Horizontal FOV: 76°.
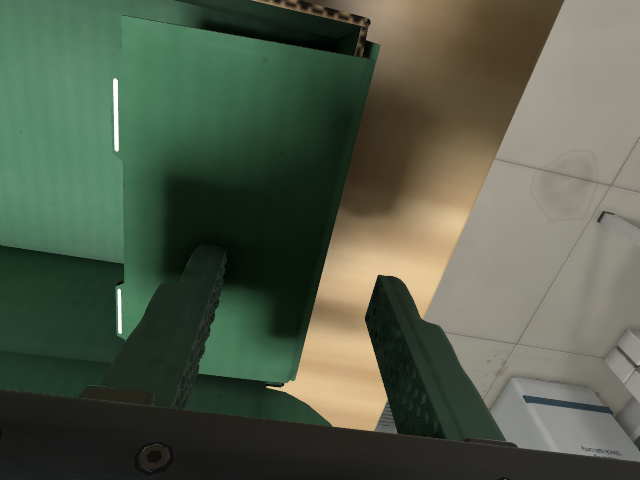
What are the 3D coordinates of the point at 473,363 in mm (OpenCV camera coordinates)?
(551, 443, 1478)

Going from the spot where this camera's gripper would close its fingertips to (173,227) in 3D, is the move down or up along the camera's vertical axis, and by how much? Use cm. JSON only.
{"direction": "up", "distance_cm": 2.1}

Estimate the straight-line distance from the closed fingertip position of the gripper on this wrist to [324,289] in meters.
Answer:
0.10

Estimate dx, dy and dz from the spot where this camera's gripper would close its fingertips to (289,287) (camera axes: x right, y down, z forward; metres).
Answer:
(-0.004, 0.001, 0.003)

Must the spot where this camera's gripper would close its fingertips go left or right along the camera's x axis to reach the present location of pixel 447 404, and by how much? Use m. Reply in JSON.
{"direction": "right", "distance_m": 0.037}

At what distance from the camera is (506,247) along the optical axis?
1252 mm

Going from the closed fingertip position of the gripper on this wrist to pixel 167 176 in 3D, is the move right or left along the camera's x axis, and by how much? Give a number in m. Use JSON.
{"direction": "left", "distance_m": 0.040}

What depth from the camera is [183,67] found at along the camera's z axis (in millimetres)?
115

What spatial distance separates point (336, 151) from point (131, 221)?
0.234 feet

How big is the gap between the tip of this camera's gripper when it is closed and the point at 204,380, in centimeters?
6.9

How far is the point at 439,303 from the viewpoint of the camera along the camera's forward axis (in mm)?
1343

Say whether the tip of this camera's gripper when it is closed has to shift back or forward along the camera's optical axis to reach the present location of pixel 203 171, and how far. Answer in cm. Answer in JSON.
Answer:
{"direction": "back", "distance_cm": 2.1}

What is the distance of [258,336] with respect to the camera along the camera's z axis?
0.17 metres

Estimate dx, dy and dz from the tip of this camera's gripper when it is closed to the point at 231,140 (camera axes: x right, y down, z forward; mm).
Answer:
(-19, -47, -25)

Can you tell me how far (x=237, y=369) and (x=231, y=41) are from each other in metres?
0.12

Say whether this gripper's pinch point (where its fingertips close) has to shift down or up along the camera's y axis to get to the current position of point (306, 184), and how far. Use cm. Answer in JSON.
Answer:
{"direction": "up", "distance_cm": 3.5}

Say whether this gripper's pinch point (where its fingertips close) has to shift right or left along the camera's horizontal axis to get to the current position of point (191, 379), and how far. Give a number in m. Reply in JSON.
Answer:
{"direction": "left", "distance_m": 0.023}

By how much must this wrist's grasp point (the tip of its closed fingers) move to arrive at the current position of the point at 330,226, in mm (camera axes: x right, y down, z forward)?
(11, -21, -4)

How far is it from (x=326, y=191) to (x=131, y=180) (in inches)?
2.45

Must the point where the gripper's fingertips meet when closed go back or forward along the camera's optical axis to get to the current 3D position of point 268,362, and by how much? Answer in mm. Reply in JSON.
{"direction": "forward", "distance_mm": 20}
